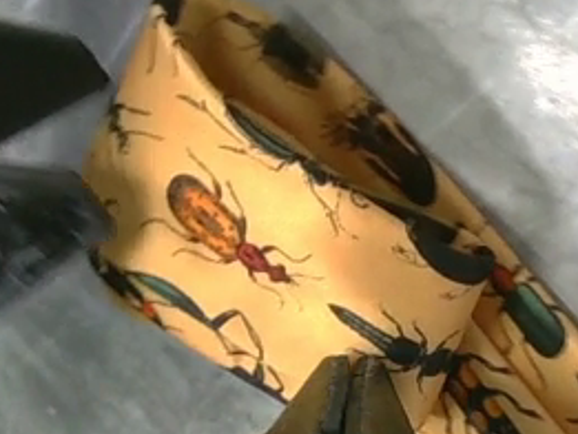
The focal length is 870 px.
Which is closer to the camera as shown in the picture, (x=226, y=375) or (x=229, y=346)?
(x=229, y=346)

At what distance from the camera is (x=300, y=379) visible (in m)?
0.150

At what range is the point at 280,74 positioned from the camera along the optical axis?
0.155m

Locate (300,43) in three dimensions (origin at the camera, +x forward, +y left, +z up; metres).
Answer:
(0.173, -0.002, 0.034)

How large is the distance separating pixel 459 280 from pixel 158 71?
0.194 feet

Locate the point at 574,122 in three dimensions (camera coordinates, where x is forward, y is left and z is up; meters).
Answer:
(0.136, -0.046, 0.015)

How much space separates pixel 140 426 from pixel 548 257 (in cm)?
14.2

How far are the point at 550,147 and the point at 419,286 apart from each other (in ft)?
0.104

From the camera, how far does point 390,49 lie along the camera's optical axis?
0.158 m

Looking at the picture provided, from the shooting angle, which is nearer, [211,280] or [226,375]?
[211,280]

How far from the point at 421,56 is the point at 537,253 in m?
0.040

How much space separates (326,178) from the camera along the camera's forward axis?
5.35 inches

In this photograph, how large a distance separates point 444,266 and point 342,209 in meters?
0.019

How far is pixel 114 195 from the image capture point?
156mm

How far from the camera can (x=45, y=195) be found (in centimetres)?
14.4

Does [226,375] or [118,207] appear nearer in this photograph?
[118,207]

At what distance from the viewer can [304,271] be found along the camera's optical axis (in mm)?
140

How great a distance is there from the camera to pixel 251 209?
0.462ft

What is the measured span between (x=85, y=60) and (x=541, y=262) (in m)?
0.105

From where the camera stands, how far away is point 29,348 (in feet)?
0.914

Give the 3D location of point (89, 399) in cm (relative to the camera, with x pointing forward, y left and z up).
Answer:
(26.0, 5.8, -5.4)
